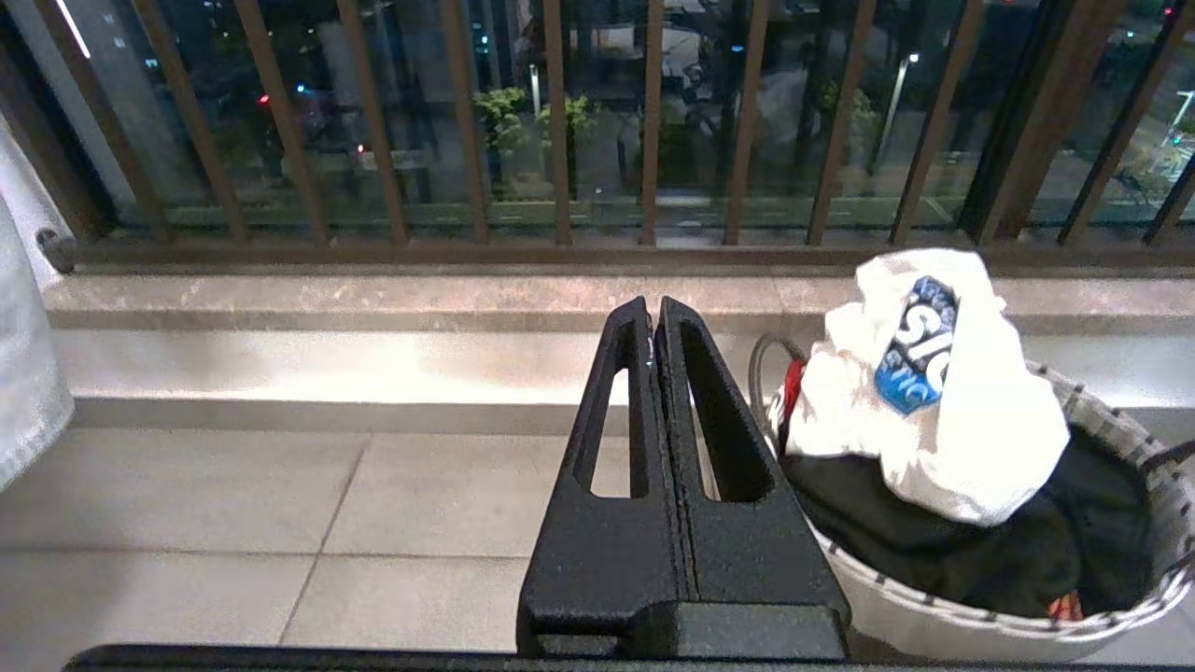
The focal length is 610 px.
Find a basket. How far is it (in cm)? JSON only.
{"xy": [935, 628], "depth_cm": 48.9}
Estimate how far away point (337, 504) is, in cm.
96.5
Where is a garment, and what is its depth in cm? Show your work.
Pixel: (1068, 547)
Edges: (843, 546), (1149, 513)
Apparent size = √((1149 − 843)² + (546 − 513)²) = 308 px
Real size ≈ 27.4 cm
Depth = focal length × real size / apparent size = 610 × 27.4 / 308 = 54.3 cm
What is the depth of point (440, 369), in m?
1.004
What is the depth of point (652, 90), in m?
0.799
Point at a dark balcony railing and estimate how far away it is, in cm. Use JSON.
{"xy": [549, 132], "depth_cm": 85.5}
